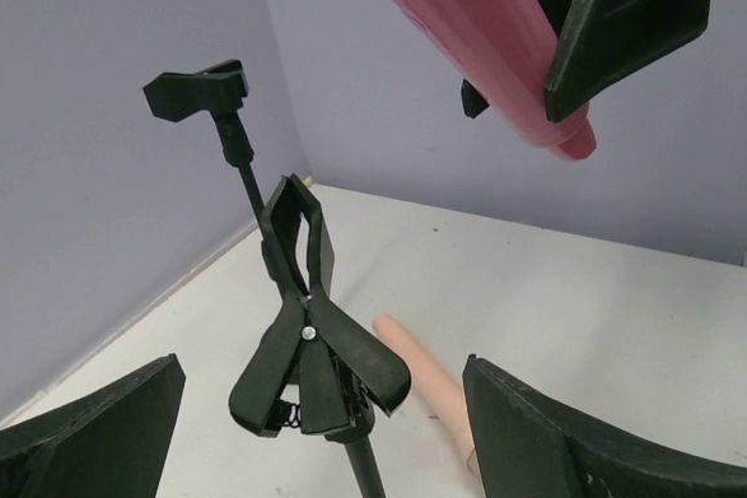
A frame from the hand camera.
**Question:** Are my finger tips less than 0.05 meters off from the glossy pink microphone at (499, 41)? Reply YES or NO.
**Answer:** NO

